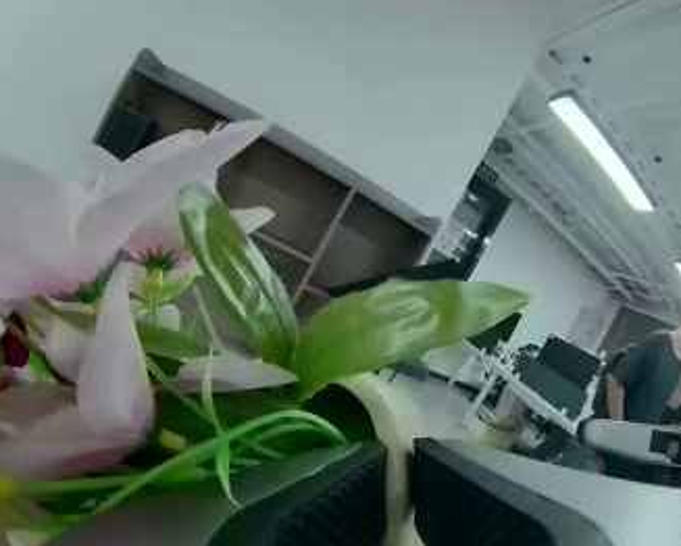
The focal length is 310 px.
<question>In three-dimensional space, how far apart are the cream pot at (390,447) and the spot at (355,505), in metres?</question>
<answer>~0.026 metres</answer>
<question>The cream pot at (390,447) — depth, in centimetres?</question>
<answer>~10.1 centimetres</answer>
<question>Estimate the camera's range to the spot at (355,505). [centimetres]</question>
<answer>~8.1 centimetres</answer>
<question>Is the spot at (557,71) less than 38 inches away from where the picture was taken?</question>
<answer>nope</answer>
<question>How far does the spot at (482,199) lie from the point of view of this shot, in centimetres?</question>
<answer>~339.9 centimetres</answer>
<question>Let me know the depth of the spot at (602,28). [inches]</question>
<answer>~46.2 inches</answer>
